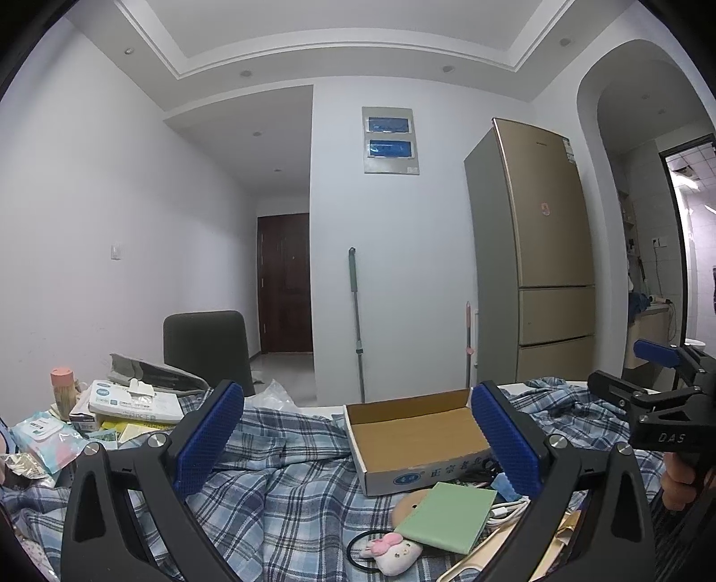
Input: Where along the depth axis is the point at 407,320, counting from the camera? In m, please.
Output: Approximately 1.511 m.
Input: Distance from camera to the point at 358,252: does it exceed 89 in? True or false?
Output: False.
